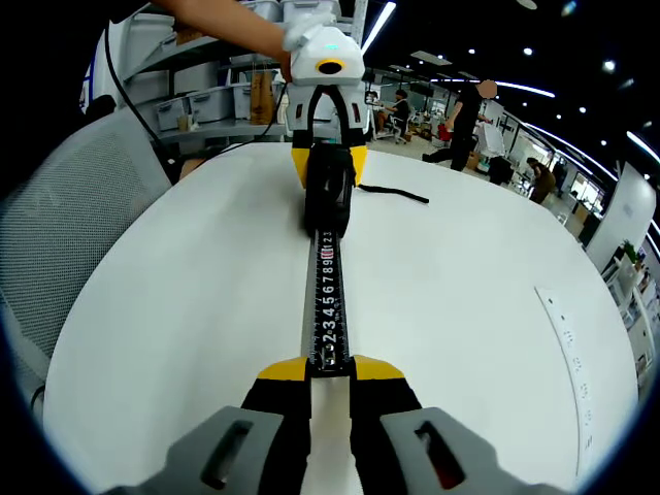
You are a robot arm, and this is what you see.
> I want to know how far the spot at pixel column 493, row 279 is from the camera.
Close to 20.7 cm.
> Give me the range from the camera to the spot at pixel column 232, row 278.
About 17.1 cm.
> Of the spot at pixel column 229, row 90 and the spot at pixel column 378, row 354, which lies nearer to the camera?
The spot at pixel column 378, row 354 sits closer.
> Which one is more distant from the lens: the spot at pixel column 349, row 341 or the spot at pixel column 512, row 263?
Looks like the spot at pixel column 512, row 263.
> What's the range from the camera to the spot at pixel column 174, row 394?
That's 9.2 cm.
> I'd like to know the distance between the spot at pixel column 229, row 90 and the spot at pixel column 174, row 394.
I'd say 150.0 cm.
